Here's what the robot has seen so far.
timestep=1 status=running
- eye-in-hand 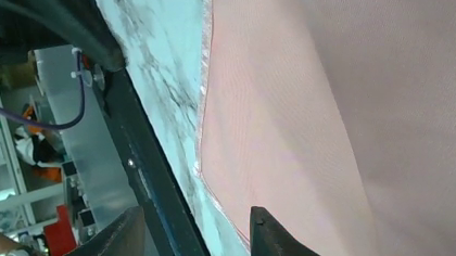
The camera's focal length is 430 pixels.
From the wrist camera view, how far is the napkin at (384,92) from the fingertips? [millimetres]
That's about 77 millimeters.
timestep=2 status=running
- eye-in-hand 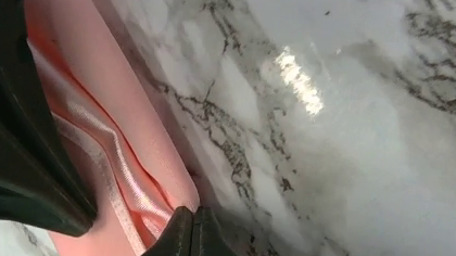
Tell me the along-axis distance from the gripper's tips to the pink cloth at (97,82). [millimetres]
Approximately 38 millimeters.
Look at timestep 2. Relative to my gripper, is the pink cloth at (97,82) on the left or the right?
The answer is left.
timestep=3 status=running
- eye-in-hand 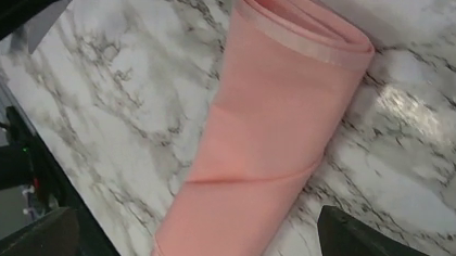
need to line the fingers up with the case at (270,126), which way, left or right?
Right, no doubt.
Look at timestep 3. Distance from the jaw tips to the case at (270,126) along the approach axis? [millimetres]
Looks like 92 millimeters.
